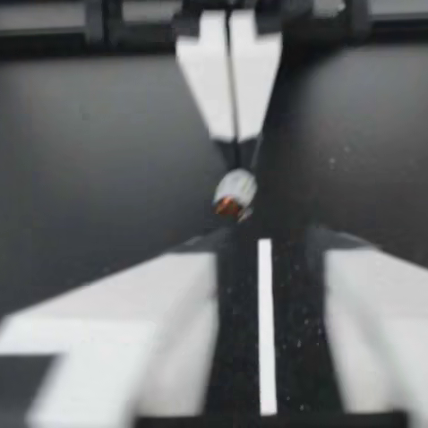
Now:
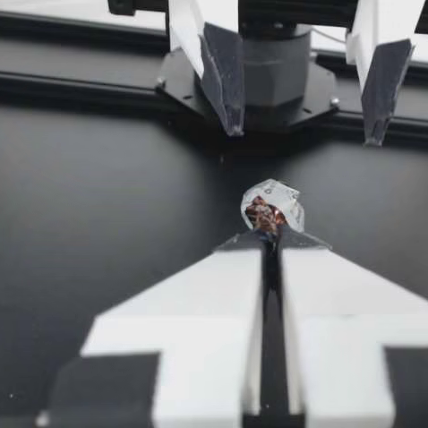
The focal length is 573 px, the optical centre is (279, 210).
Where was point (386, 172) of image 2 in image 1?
[395, 65]
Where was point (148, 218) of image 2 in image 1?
[190, 130]
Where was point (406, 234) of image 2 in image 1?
[416, 114]
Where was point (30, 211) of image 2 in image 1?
[92, 137]
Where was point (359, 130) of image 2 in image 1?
[368, 32]
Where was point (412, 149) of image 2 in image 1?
[418, 41]
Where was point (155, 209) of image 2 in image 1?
[195, 122]
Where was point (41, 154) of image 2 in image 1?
[92, 91]
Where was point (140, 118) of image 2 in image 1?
[170, 50]
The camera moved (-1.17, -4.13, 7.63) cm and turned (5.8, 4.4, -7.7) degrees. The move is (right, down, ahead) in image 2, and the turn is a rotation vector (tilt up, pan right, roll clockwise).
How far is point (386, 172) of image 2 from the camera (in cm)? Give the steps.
Match in image 1: (395, 65)
Lens distortion: small
With the camera's turn undone = (395, 65) rotated by (-5.8, -4.4, 7.7) degrees = (362, 140)
Parallax in y = 140 - 172 = -32 px
Pixels from centre = 140 - 210 = -70 px
Depth = (focal length * move down - pixels from centre * move ahead) / parallax = (573 * (-4.13) - (-70) * 7.63) / (-32) = (-2366.49 - (-534.1)) / (-32) = -1832.39 / (-32) = 57.3 cm
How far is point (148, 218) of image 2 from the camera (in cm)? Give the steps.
Match in image 1: (190, 130)
Lens distortion: small
With the camera's turn undone = (190, 130) rotated by (-5.8, -4.4, 7.7) degrees = (153, 173)
Parallax in y = 173 - 218 = -45 px
Pixels from centre = 173 - 210 = -37 px
Depth = (focal length * move down - pixels from centre * move ahead) / parallax = (573 * (-4.13) - (-37) * 7.63) / (-45) = (-2366.49 - (-282.31)) / (-45) = -2084.18 / (-45) = 46.3 cm
